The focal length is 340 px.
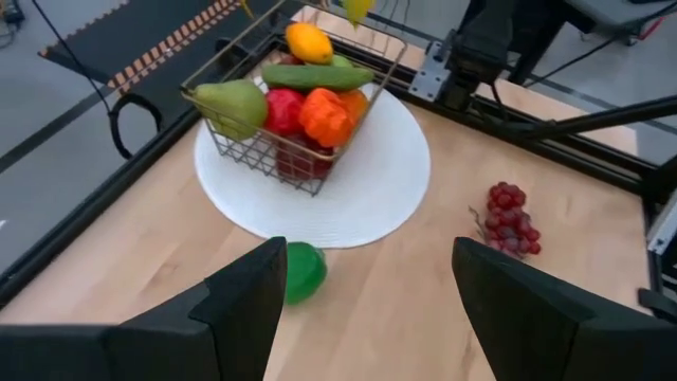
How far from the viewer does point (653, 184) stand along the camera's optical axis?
1.841 feet

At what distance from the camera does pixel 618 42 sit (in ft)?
8.289

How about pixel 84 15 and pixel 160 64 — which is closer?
pixel 160 64

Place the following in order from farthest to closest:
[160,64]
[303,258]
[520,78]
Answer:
1. [160,64]
2. [520,78]
3. [303,258]

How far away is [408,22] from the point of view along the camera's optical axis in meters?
2.345

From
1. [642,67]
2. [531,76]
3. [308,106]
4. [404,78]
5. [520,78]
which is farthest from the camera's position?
[642,67]

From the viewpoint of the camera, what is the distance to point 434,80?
0.648 m

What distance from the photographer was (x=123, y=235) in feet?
1.417

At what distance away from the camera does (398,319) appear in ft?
1.369

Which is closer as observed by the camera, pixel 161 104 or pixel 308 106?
pixel 308 106

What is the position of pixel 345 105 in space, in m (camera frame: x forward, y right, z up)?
(0.466, 0.006, 0.120)

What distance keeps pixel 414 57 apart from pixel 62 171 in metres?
1.525

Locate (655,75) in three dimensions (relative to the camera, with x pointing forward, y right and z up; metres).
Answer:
(2.321, 2.150, 0.808)

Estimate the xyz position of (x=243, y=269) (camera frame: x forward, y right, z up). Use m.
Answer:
(0.080, -0.023, -0.018)

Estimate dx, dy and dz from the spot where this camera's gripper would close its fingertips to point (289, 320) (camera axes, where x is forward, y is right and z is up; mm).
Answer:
(292, -71, -129)

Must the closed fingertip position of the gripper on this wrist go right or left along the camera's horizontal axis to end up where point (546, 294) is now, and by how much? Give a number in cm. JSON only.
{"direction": "right", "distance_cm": 3.0}

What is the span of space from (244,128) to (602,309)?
0.436 m

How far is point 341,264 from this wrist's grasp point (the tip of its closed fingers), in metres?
0.347

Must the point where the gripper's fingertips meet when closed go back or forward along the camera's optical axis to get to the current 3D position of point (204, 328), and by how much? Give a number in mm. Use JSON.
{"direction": "back", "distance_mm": 54}

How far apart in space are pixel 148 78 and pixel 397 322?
1884mm

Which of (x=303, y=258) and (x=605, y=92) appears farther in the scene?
(x=605, y=92)

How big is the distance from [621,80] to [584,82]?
29.1cm

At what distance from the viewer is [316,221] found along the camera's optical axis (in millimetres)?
476

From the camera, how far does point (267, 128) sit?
489mm

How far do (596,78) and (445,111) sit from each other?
2.252m

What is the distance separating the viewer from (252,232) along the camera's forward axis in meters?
0.455

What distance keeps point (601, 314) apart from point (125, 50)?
2.341 m
